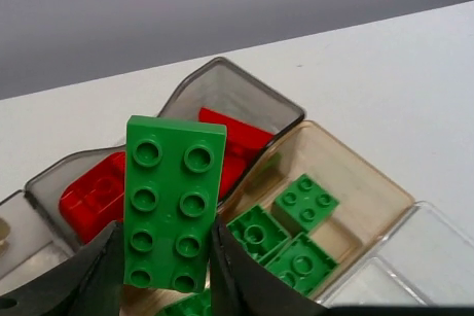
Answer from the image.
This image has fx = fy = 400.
To swap the green brick at (302,264) and the green lego at (175,158), which way should someone at the camera slide the green brick at (302,264), right or left?
Answer: left
If this photo were printed on clear film and viewed from the back, would the green lego at (175,158) be on the left or right of the green brick at (302,264)?
Answer: right
